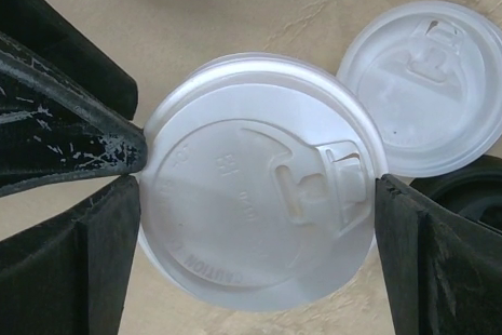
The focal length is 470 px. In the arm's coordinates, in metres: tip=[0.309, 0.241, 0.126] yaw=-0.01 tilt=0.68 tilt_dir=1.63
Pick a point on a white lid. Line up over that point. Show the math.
White lid: at (429, 71)
Spot straight below the gripper: (256, 184)
Offset right in the image ≈ 0.084 m
Offset up in the image ≈ 0.027 m
Image right, in the arm's axes = (cos(yaw), sin(yaw)) = (cos(-0.01), sin(-0.01)) = (1.000, -0.010)
Image up, in the arm's axes = (-sin(yaw), cos(yaw)) = (0.010, 1.000)
Move = offset right * image right + offset up * image up = 0.084 * (1.000, -0.010) + 0.027 * (0.010, 1.000) = (0.084, 0.026) m
New position = tip + move = (0.309, 0.241) + (0.084, 0.026) = (0.393, 0.267) m
Distance to move = sqrt(0.084^2 + 0.026^2) = 0.088 m
Lined up already (within 0.02 m)? 0.088 >= 0.02, so no
